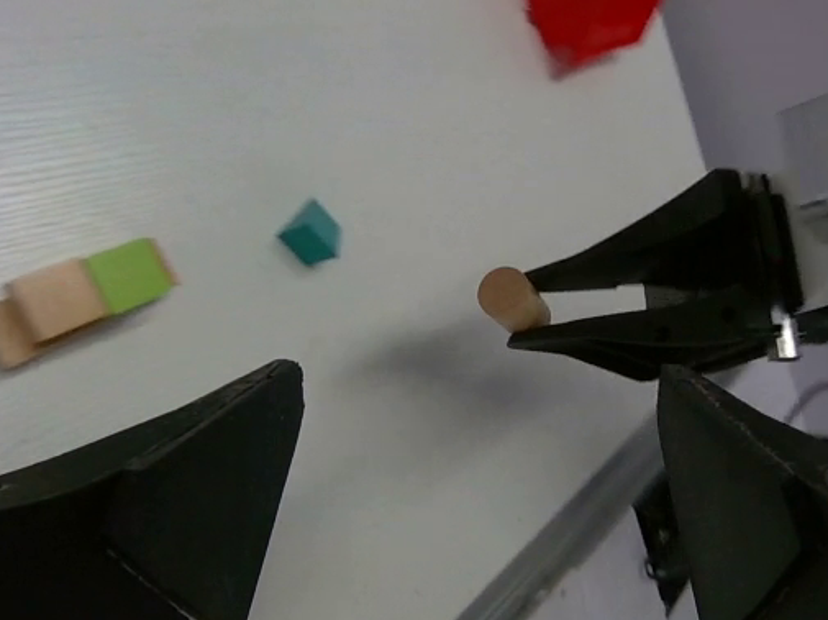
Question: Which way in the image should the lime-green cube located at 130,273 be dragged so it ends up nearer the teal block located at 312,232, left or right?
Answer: right

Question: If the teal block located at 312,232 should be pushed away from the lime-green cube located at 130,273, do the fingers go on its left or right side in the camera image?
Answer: left

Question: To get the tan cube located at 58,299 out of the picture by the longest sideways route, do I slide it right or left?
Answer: right

